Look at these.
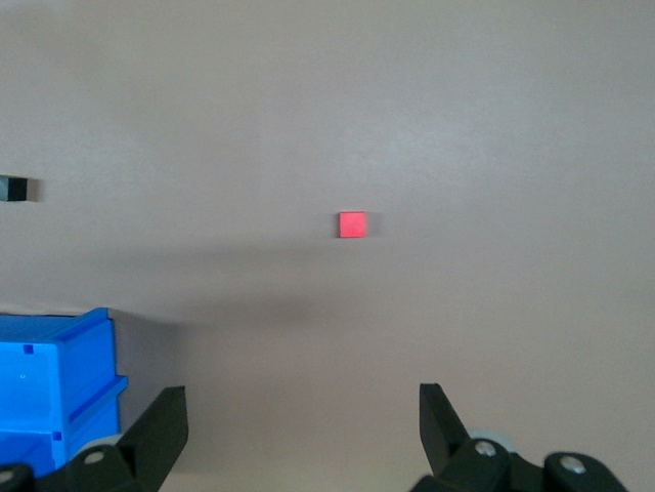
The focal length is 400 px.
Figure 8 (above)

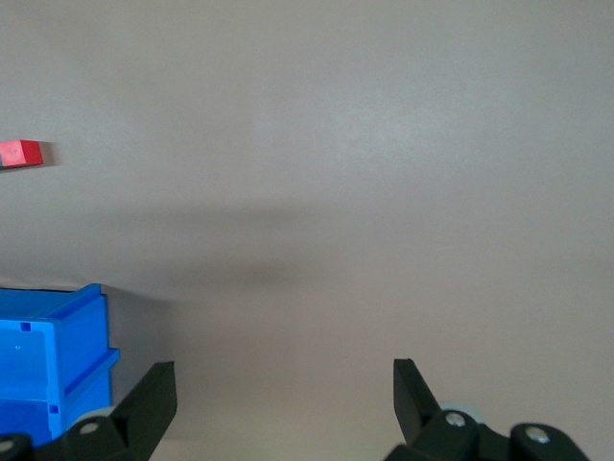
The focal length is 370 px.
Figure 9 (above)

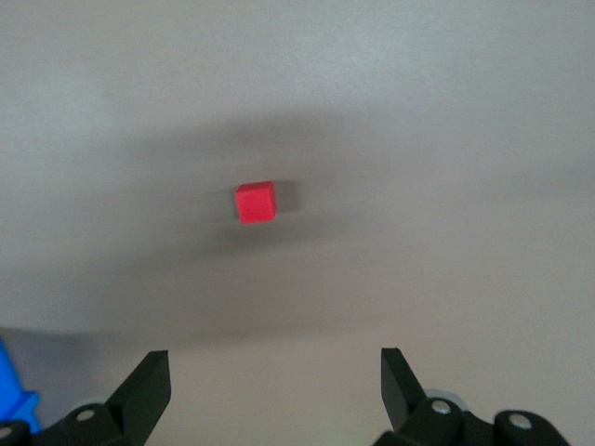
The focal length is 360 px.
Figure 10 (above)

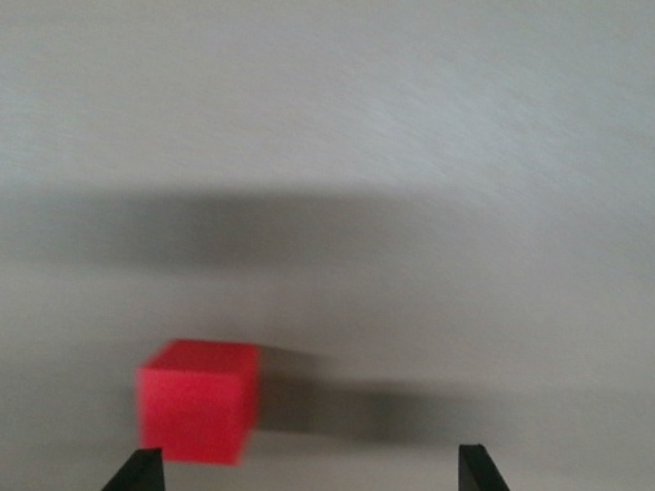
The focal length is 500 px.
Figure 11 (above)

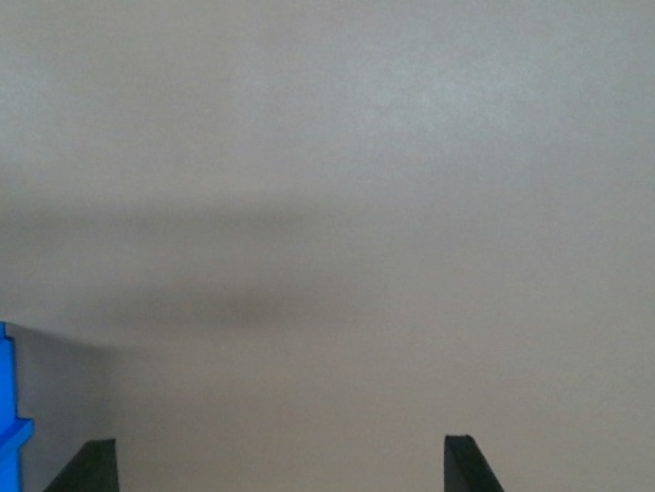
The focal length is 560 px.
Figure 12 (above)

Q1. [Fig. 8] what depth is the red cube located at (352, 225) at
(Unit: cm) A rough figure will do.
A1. 56

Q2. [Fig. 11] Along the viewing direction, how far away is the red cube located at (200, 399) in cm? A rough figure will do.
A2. 17

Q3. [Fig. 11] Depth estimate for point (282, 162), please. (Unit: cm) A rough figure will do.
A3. 19

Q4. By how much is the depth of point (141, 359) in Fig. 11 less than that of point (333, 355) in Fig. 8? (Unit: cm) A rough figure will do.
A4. 41

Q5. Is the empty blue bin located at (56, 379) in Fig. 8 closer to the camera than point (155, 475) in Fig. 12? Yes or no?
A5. Yes

